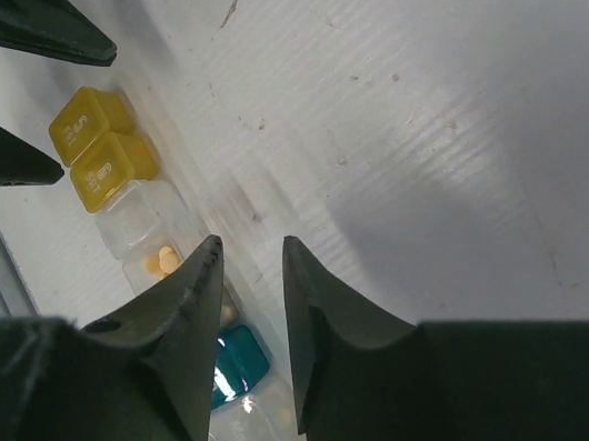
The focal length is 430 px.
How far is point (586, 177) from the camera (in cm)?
14.3
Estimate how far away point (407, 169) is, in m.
0.172
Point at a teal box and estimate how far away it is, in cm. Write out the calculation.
Pixel: (242, 360)
Endpoints: (240, 395), (245, 324)
Apparent span = √((245 - 240)² + (395 - 324)²) = 71 px
Actual span ≈ 3.1 cm
Depth = focal length × actual span / apparent span = 430 × 3.1 / 71 = 18.8 cm
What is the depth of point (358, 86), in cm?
17.8
